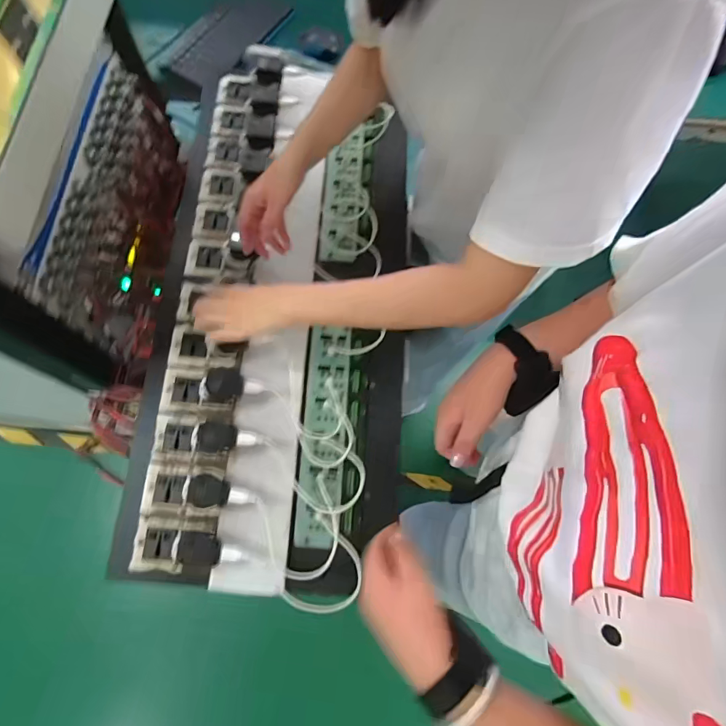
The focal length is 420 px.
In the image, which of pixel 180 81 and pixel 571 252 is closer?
pixel 571 252

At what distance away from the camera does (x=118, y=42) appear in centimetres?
72.3

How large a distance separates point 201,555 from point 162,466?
0.141 metres

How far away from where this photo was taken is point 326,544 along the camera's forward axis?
1.835 feet

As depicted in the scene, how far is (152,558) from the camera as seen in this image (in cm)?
52.0

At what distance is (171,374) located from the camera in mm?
603

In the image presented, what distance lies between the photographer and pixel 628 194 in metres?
0.350

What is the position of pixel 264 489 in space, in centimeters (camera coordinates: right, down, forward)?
(-13.4, 17.0, 54.8)

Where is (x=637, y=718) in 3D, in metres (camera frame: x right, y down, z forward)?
(0.138, 0.181, 0.217)

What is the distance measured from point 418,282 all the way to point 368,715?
80.66 inches

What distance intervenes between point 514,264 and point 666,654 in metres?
0.285

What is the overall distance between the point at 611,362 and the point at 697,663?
17.0 cm

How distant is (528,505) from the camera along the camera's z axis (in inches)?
14.44

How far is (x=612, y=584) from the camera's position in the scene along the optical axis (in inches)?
9.36

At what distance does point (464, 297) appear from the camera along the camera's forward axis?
0.410 m

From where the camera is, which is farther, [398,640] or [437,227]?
[437,227]

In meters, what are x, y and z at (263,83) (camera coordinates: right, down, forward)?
(-0.183, -0.500, 0.757)

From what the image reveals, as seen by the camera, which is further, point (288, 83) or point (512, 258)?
point (288, 83)

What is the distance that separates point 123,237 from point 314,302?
1.422 feet

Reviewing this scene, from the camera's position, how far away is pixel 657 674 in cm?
20.7

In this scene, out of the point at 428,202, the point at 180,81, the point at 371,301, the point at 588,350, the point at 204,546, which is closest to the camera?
the point at 588,350

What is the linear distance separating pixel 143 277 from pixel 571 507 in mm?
747

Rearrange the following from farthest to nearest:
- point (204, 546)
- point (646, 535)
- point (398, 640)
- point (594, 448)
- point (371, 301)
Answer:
point (204, 546) → point (371, 301) → point (398, 640) → point (594, 448) → point (646, 535)
